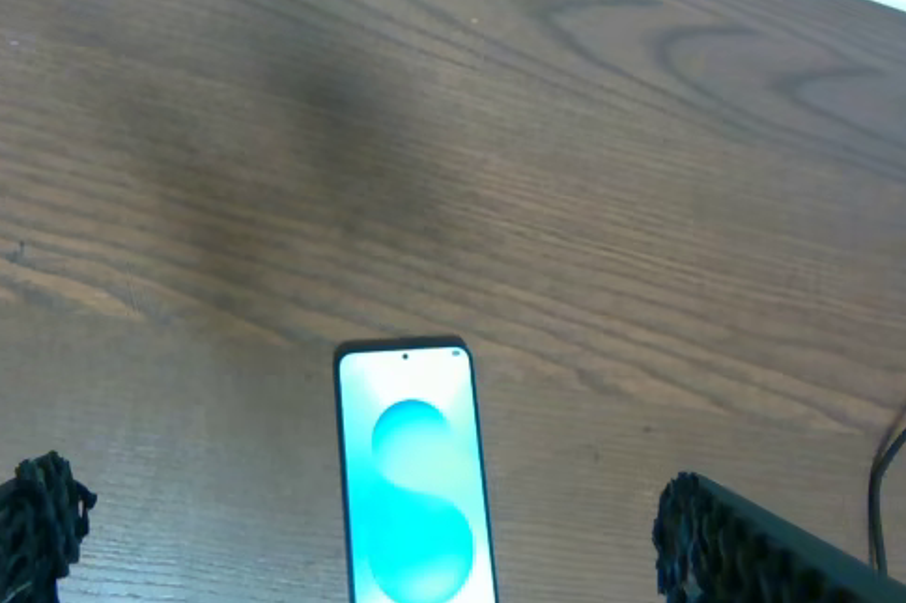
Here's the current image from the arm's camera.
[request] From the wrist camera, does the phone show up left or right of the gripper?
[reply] Should be right.
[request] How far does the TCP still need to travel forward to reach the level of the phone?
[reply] Approx. 172 mm.
